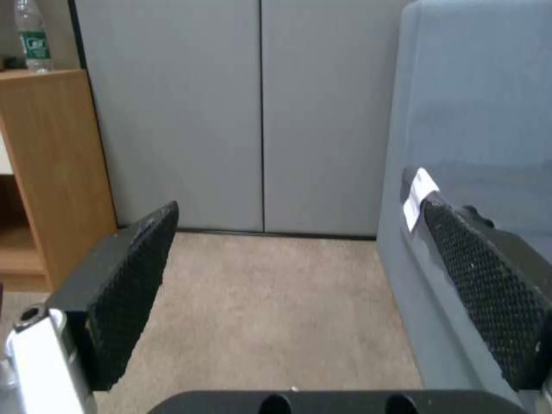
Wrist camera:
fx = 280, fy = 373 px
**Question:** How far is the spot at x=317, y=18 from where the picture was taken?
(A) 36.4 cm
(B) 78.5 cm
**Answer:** B

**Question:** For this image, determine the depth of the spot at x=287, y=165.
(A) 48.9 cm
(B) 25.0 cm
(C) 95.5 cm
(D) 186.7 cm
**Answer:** C

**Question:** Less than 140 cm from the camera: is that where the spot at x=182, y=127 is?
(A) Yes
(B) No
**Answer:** A

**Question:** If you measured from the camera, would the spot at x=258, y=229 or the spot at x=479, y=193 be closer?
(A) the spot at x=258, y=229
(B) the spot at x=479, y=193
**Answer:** B

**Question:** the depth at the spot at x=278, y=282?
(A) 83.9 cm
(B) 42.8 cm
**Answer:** A

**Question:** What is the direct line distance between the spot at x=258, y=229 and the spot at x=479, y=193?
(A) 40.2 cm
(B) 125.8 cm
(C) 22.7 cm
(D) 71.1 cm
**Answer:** D

